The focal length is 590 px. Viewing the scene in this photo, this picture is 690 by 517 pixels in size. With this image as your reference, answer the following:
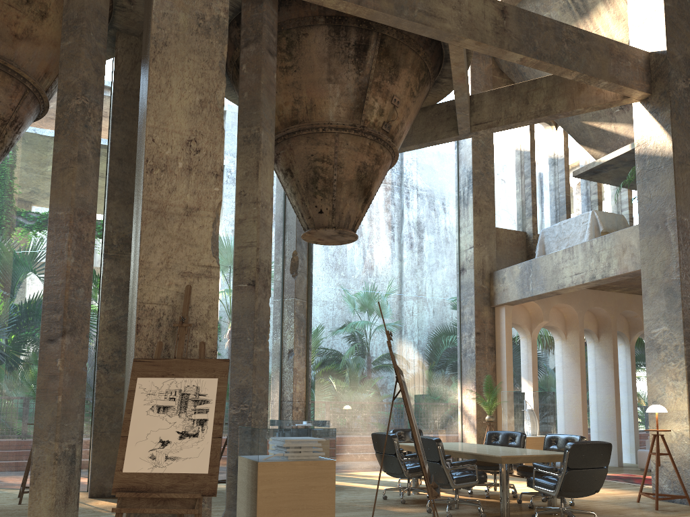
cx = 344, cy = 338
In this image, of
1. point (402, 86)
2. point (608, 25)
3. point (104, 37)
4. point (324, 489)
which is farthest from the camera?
point (608, 25)

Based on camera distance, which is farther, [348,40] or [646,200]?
[646,200]

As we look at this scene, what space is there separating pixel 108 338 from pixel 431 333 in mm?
47895

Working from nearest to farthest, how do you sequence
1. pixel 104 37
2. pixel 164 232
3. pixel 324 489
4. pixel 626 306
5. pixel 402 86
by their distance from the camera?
pixel 164 232 → pixel 324 489 → pixel 104 37 → pixel 402 86 → pixel 626 306

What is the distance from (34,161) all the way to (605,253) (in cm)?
4215

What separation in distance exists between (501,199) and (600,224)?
50.2 metres

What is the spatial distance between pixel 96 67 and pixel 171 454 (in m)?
4.38

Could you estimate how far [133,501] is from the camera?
12.7 ft

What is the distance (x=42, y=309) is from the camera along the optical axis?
18.8 ft

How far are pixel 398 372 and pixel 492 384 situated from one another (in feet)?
23.4

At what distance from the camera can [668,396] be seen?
7949mm

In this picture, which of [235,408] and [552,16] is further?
[552,16]

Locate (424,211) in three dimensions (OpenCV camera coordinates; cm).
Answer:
(746, -1202, 5580)

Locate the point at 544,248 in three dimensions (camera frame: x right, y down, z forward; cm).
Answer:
(397, -179, 1181)

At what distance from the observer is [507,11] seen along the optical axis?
753cm

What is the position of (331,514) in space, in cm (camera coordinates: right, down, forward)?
(-12, 160, 538)

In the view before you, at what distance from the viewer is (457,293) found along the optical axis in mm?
47263

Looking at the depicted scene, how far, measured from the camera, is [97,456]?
7811 mm

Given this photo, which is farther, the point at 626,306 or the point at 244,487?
the point at 626,306

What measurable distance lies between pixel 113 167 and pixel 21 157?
39.2 metres

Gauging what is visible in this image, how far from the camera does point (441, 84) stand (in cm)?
942

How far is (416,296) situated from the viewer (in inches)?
2129

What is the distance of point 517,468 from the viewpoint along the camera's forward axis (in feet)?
24.9
